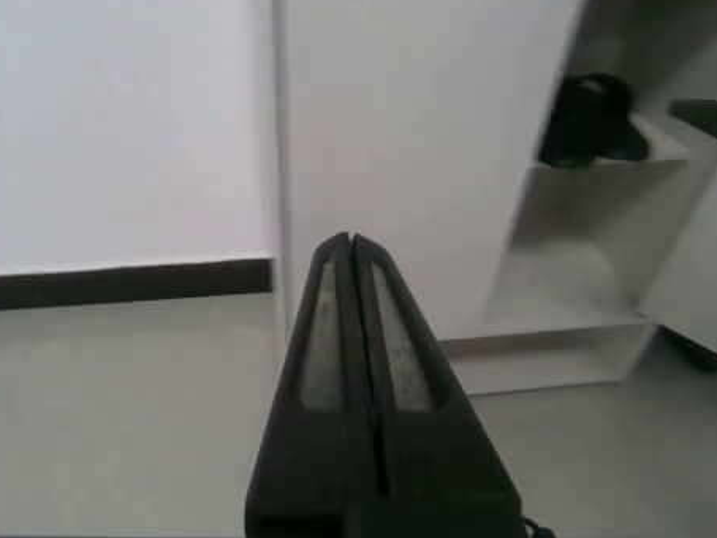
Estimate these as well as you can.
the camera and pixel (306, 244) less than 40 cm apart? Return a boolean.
false
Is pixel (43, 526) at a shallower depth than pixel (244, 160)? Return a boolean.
true
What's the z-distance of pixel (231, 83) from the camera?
63.3 cm
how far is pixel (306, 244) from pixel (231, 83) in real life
27.2 cm
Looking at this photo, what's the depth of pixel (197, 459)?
62.5 cm
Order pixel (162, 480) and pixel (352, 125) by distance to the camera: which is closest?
pixel (352, 125)
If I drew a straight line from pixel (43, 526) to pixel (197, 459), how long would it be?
18.1 cm
